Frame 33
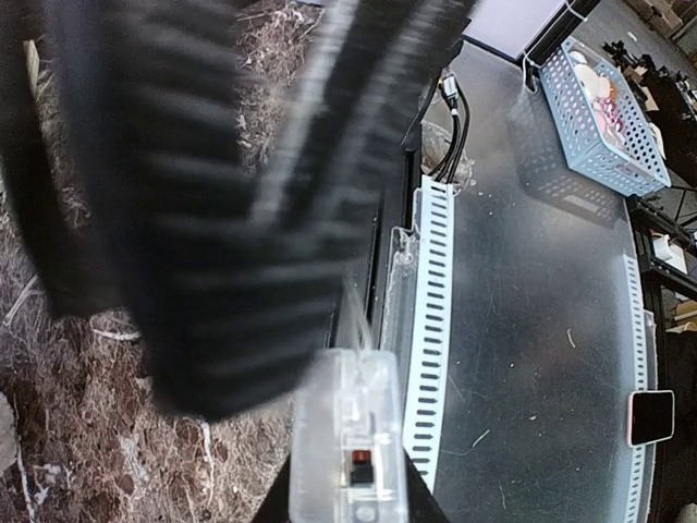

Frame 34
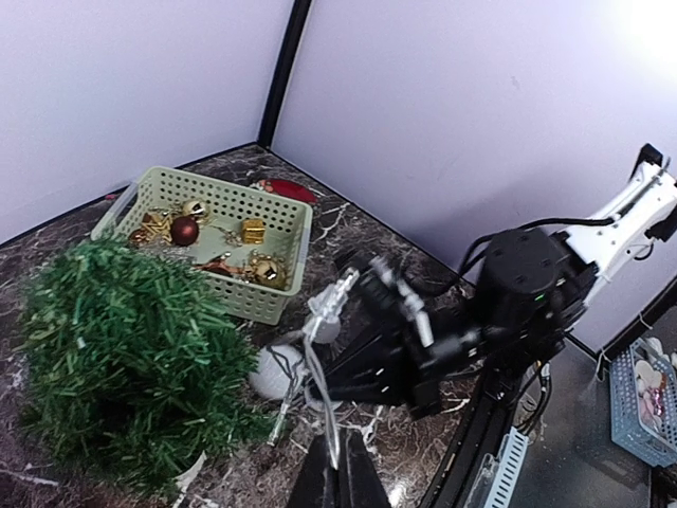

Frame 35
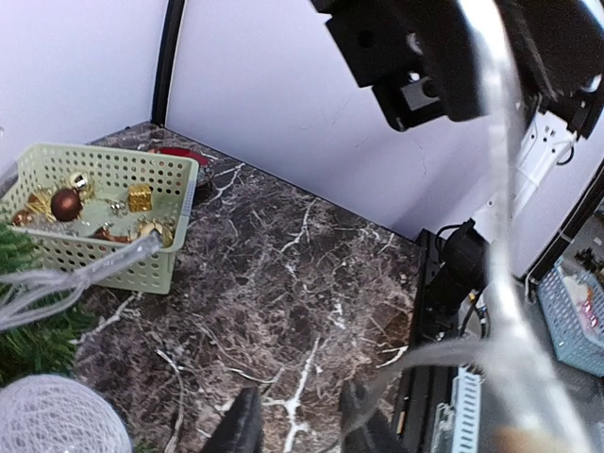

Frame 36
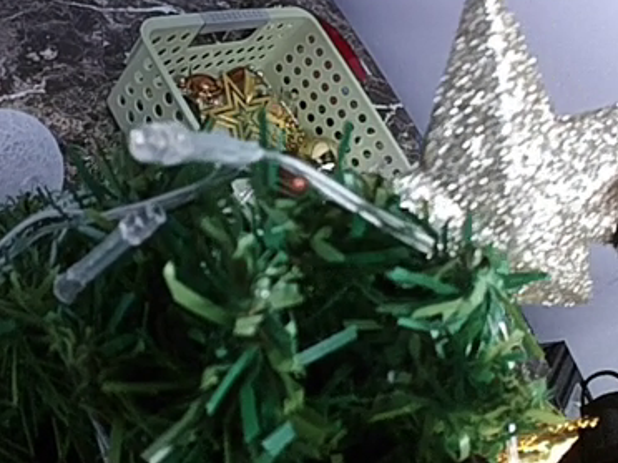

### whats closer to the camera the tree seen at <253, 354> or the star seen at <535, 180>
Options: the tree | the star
the tree

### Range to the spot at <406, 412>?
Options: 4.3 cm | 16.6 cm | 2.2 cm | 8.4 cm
8.4 cm

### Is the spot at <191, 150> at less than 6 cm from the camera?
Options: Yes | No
No

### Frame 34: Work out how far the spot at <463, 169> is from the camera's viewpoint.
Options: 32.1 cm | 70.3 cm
70.3 cm

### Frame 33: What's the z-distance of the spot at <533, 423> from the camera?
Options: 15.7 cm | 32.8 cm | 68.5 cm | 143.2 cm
32.8 cm

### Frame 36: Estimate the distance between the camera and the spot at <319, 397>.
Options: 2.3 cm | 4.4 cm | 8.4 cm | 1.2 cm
8.4 cm

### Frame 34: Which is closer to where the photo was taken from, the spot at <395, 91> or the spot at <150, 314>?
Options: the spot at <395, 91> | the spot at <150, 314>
the spot at <150, 314>

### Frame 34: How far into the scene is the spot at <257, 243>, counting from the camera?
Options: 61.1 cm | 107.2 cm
61.1 cm

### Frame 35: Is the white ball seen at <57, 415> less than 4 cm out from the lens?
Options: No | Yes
No

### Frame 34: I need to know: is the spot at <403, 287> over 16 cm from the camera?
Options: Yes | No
Yes

